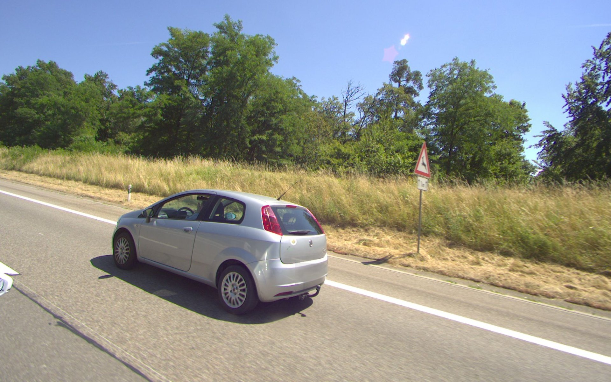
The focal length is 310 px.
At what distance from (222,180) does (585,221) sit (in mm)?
15460

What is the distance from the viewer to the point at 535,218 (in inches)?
387

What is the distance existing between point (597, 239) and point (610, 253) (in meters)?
0.49

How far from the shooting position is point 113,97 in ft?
241

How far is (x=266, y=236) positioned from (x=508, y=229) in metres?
9.04

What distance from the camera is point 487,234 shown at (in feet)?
32.6

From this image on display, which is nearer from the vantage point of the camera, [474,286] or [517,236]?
[474,286]

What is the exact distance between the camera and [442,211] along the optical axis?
11331mm

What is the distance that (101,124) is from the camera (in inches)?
2592

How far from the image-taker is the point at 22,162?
31739 mm

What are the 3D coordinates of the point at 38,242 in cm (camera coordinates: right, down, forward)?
(-536, 83, 626)

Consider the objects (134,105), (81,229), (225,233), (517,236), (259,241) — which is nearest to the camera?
(259,241)

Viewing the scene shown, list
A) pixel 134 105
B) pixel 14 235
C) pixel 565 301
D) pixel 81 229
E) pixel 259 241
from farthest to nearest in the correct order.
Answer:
1. pixel 134 105
2. pixel 81 229
3. pixel 565 301
4. pixel 14 235
5. pixel 259 241

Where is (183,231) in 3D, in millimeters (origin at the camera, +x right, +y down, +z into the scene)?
(-1760, 446, 4479)

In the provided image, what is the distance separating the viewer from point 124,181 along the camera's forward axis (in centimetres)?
2082

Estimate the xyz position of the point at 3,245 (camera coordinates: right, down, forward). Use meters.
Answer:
(-5.43, 0.80, 5.62)

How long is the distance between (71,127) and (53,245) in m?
62.1

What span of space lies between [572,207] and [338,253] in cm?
1057

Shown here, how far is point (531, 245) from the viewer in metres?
9.20

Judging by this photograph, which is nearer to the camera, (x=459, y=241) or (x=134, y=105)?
(x=459, y=241)

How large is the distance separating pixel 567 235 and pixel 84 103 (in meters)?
67.9

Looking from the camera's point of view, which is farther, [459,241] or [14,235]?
[459,241]

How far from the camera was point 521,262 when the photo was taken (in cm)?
893
